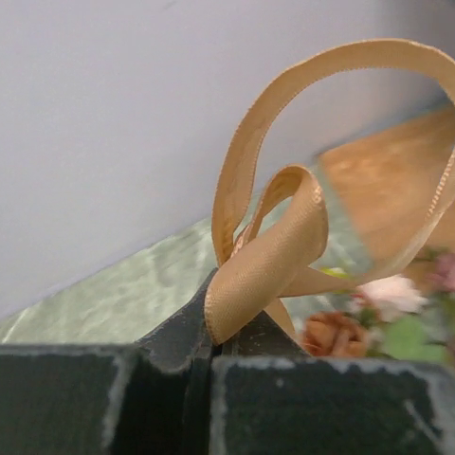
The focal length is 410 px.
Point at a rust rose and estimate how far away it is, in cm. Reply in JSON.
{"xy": [334, 336], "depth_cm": 35.1}
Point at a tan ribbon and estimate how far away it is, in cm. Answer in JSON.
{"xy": [239, 302], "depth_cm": 8.8}
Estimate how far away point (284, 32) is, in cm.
35.4
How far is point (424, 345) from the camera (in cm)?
37.8
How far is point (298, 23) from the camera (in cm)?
35.3
